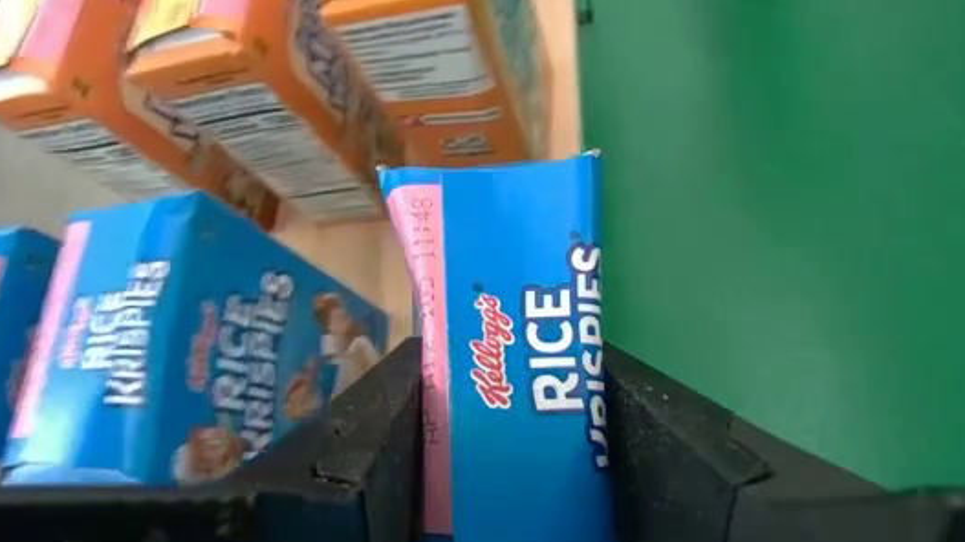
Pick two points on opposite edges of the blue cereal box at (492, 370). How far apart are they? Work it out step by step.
True span ≈ 2.5 cm
Edge pixels: (425, 374), (602, 365)
Span in pixels = √((602 − 425)² + (374 − 365)²) = 177 px
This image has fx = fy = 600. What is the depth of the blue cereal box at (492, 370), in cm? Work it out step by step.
Depth = focal length × true span ÷ span in pixels = 600 × 2.5 ÷ 177 = 8.5 cm
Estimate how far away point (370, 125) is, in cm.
23.9
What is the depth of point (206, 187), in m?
0.245
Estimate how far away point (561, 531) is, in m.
0.079
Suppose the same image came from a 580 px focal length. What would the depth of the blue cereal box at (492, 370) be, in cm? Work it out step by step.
Depth = focal length × true span ÷ span in pixels = 580 × 2.5 ÷ 177 = 8.2 cm
